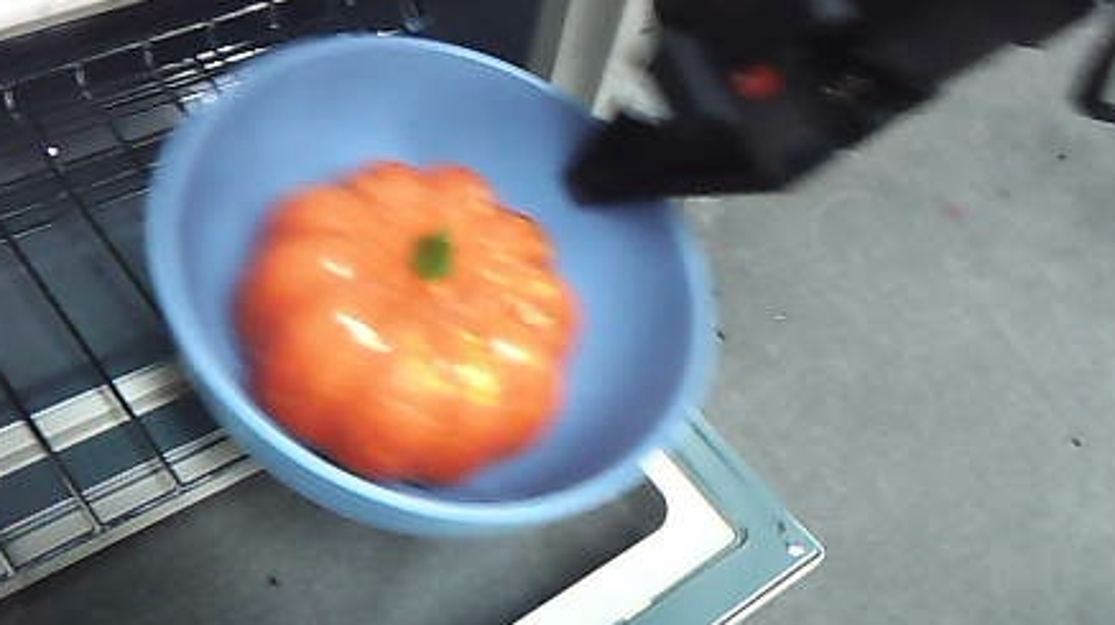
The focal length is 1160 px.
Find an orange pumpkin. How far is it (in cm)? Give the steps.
Pixel: (409, 315)
Edges: (237, 315), (574, 331)
Size in the image = √((574 - 237)² + (331 - 315)²) = 337 px
Actual size ≈ 9.2 cm
Depth = focal length · actual size / size in the image = 1160 · 9.2 / 337 = 31.7 cm
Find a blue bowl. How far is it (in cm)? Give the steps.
Pixel: (330, 105)
Edges: (238, 88), (612, 496)
Size in the image = √((612 - 238)² + (496 - 88)²) = 553 px
Actual size ≈ 14.3 cm
Depth = focal length · actual size / size in the image = 1160 · 14.3 / 553 = 30.0 cm
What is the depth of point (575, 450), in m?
0.331
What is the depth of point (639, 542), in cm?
41.8
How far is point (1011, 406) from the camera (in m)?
0.513
